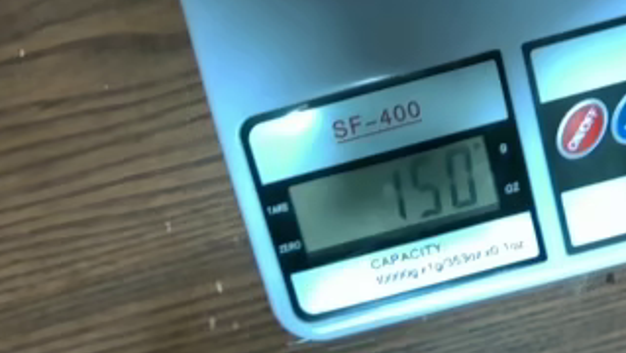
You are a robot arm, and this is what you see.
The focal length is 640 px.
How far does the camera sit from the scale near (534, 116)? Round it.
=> Around 16 centimeters.
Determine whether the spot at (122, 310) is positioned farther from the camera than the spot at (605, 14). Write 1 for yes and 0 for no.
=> 1
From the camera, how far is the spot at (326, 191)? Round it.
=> 16 centimeters, roughly.
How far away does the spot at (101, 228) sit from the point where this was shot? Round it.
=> Roughly 19 centimeters from the viewpoint.
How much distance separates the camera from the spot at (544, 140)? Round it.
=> Approximately 16 centimeters.
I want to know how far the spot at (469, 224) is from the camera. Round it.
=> Looks like 16 centimeters.
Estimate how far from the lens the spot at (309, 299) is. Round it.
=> Estimated at 17 centimeters.
